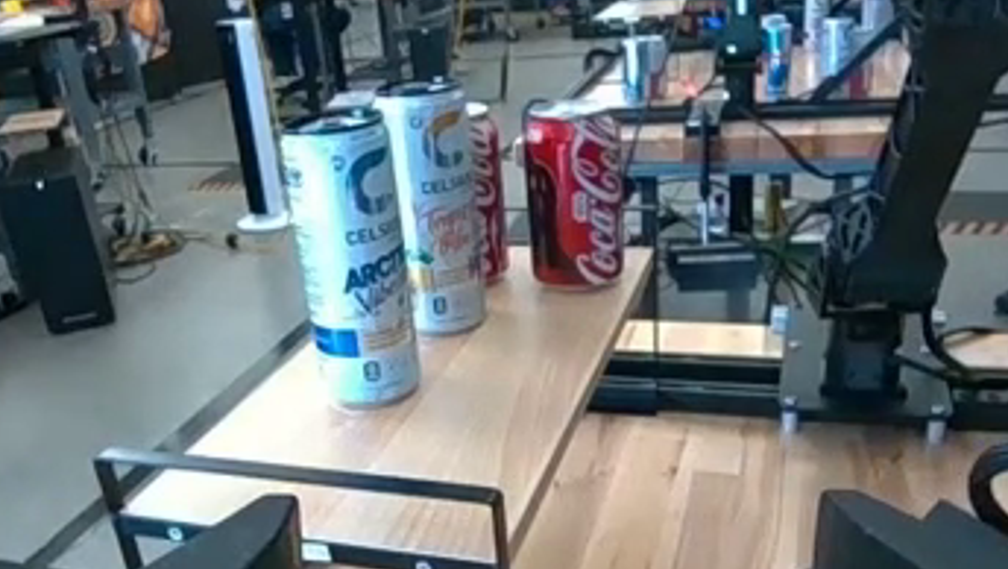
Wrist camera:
Is the slim can located at x=335, y=148's pixel column index in the image higher than the red aluminium cola can located at x=575, y=177's? No.
Which direction, right or left as seen in the image, should the slim can located at x=335, y=148 be nudged to get it farther from the red aluminium cola can located at x=575, y=177? Left.
